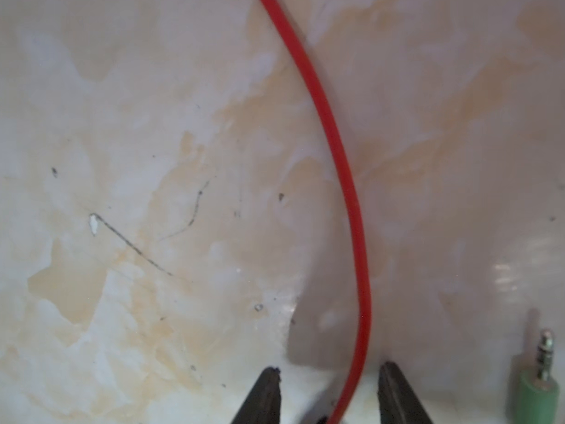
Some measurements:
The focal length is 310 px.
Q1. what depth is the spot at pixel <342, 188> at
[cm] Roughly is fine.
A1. 8 centimetres

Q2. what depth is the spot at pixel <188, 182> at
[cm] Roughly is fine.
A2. 10 centimetres

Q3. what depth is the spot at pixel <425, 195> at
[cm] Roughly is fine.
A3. 8 centimetres

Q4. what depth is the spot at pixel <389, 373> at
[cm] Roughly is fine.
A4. 8 centimetres

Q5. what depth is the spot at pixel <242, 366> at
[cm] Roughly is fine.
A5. 11 centimetres

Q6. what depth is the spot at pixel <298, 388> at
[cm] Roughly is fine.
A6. 11 centimetres

